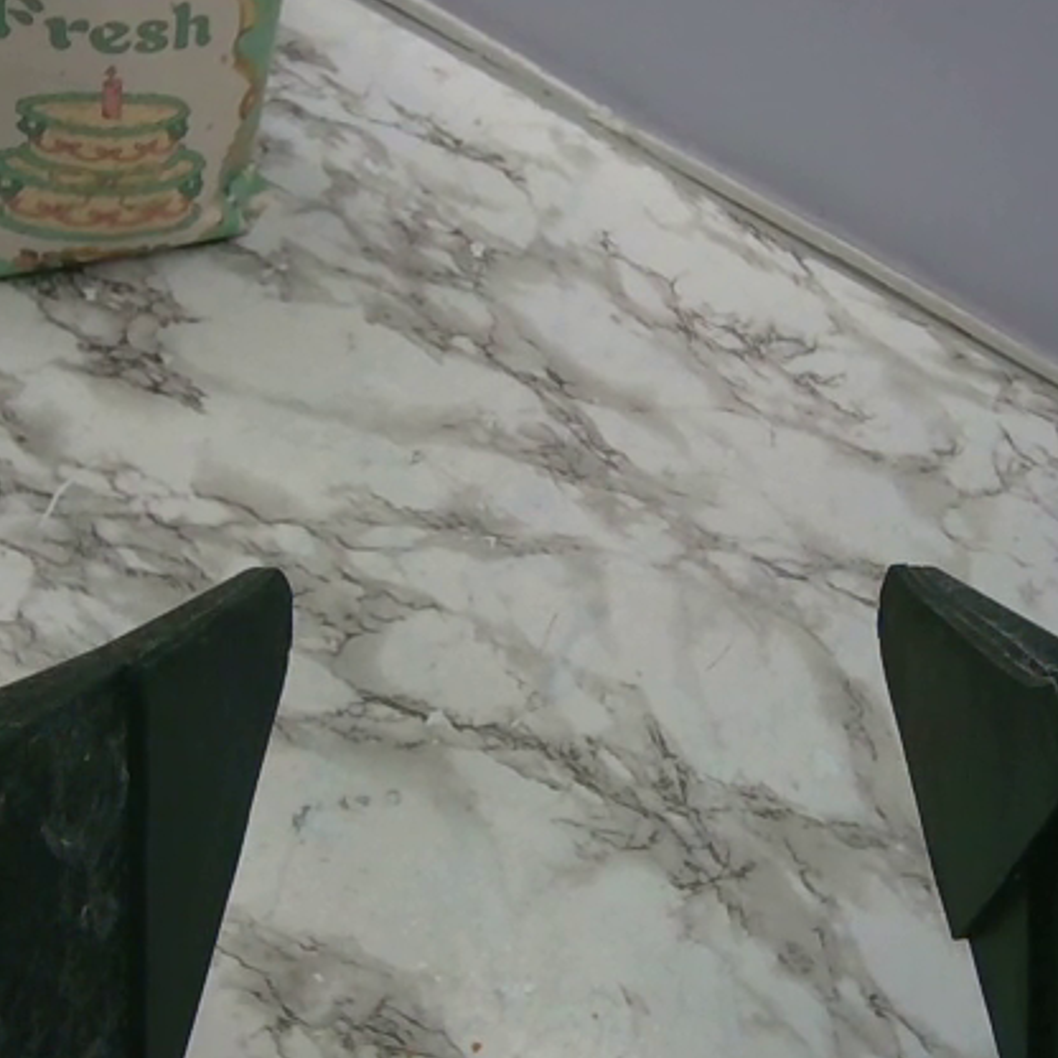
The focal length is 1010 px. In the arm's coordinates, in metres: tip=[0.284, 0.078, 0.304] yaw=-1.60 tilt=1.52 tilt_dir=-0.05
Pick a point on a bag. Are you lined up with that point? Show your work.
Bag: at (47, 16)
Spot straight below the gripper: (409, 953)
Gap right in the picture: about -0.182 m
Gap up in the picture: about 0.288 m
Picture right, in the arm's axes = (cos(yaw), sin(yaw)) = (cos(-1.60), sin(-1.60)) = (-0.029, -1.000)
Picture up, in the arm's axes = (-sin(yaw), cos(yaw)) = (1.000, -0.029)
Move = gap right * picture right + gap up * picture up = -0.182 * (-0.029, -1.000) + 0.288 * (1.000, -0.029) = (0.293, 0.174) m
Target = tip + move = (0.284, 0.078) + (0.293, 0.174) = (0.577, 0.252) m
Distance to move = sqrt(0.293^2 + 0.174^2) = 0.341 m
Lined up (within 0.02 m)? 0.341 >= 0.02, so no
